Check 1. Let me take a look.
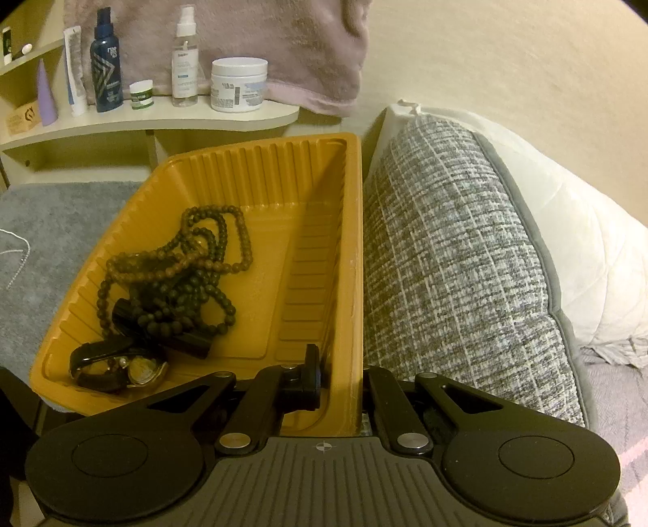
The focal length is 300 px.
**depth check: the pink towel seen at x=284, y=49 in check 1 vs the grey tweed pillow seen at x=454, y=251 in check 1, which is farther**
pink towel

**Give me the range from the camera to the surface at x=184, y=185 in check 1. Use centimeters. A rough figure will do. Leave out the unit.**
29

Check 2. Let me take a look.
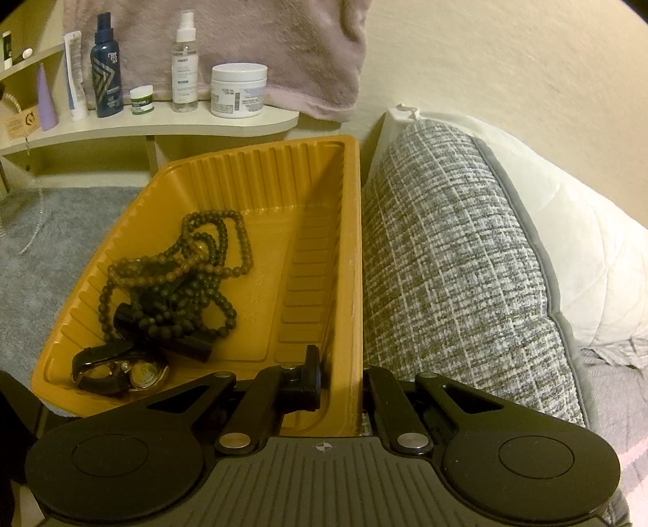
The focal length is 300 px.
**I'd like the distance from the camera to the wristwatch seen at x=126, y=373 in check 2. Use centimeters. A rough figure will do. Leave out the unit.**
16

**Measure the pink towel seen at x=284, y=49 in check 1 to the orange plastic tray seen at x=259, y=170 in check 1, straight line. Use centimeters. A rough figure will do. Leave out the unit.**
16

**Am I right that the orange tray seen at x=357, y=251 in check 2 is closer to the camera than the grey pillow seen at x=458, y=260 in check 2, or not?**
Yes.

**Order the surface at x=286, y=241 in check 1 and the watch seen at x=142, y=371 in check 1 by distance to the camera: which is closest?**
watch seen at x=142, y=371 in check 1

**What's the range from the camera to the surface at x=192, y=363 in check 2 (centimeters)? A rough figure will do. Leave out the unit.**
18

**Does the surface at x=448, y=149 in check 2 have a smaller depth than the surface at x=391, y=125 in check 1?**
Yes.

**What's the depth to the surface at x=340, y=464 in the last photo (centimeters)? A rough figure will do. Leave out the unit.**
5

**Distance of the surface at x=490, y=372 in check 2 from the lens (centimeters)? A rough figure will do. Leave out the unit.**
15

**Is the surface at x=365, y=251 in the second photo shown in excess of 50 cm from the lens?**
No.

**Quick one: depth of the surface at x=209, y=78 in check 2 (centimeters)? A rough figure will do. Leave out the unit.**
29

